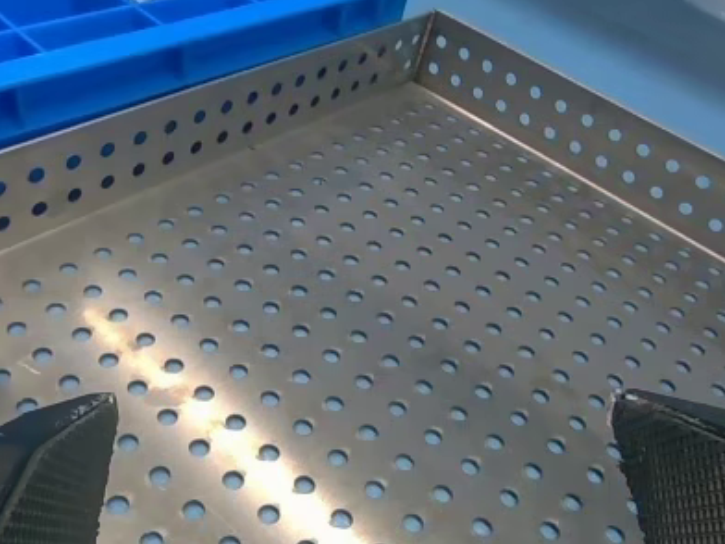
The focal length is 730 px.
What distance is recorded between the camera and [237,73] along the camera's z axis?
0.384 metres

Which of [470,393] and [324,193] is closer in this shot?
[470,393]

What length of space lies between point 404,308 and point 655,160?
183 mm

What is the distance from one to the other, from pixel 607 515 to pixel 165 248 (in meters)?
0.214

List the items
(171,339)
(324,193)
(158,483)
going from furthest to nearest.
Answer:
(324,193) → (171,339) → (158,483)

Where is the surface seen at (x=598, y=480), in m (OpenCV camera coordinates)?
(0.091, 0.081, 0.288)

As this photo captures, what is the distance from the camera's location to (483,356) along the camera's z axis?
323 millimetres

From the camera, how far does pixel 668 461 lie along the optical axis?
0.090 meters

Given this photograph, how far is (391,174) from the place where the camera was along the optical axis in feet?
1.348

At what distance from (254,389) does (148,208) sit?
0.392 ft

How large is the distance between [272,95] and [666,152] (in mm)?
214

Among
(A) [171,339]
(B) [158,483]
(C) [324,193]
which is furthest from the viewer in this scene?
(C) [324,193]

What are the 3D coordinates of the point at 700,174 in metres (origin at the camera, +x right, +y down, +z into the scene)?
(0.177, -0.050, 0.413)

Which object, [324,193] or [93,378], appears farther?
[324,193]

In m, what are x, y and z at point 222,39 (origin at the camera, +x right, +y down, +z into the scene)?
(-0.070, -0.114, 0.366)

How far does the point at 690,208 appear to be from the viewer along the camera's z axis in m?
0.420

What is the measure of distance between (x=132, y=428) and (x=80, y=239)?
110 millimetres

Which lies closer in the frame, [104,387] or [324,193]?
[104,387]

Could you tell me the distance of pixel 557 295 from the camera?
1.199ft

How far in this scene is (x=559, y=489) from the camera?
10.98 inches

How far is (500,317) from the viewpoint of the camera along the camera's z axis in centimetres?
34.3

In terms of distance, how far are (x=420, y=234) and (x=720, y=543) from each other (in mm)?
299

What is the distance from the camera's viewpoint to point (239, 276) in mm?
326
